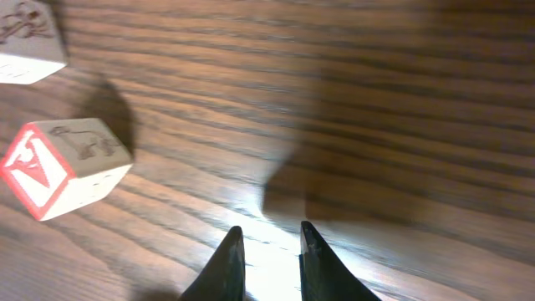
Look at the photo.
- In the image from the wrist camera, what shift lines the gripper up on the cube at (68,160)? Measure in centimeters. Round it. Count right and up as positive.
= -7, +3
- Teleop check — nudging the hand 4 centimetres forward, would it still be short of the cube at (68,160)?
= no
